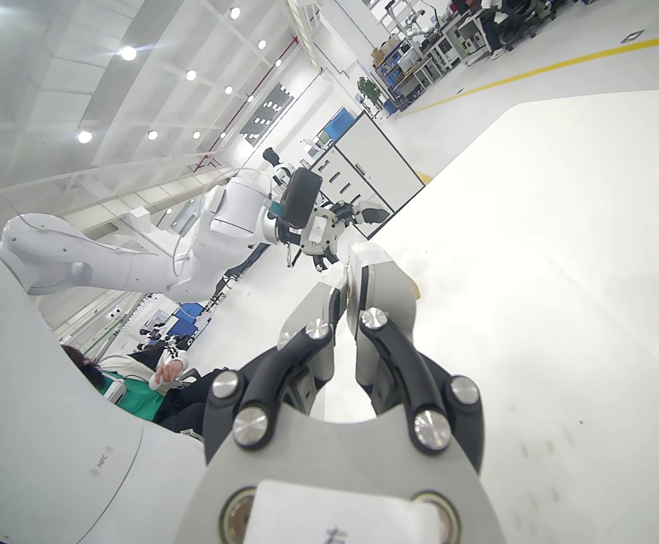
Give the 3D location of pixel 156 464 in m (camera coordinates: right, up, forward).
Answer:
(-0.279, -0.320, 0.343)

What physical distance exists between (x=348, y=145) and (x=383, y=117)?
182.09 inches

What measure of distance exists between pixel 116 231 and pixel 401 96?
678.9 centimetres

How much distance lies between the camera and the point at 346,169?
8.507 feet

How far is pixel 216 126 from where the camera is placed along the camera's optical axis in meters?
6.132

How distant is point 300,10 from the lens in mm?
4454

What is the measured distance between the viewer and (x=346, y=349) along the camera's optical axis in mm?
409

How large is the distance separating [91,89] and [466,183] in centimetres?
472.5

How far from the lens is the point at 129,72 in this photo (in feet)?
10.391

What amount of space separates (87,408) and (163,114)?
19.100 feet

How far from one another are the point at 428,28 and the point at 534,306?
23.339 ft

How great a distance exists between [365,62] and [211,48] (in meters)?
3.233

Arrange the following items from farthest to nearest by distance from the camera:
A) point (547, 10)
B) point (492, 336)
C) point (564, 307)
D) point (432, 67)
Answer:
point (432, 67) > point (547, 10) > point (492, 336) > point (564, 307)

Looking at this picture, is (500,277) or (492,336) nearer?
(492,336)

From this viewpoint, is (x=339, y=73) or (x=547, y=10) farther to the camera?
(x=339, y=73)

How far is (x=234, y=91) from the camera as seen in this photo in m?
5.695

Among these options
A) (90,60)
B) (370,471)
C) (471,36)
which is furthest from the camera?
(471,36)

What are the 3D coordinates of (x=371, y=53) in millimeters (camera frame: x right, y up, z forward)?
(828, 4617, 5281)

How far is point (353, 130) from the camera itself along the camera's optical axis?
2.432 metres

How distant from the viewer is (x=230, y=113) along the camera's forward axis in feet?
19.978

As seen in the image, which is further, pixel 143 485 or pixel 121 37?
pixel 121 37

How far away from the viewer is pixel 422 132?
12.827ft

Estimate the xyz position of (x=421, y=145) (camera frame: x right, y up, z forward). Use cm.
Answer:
(125.9, 166.0, 351.5)
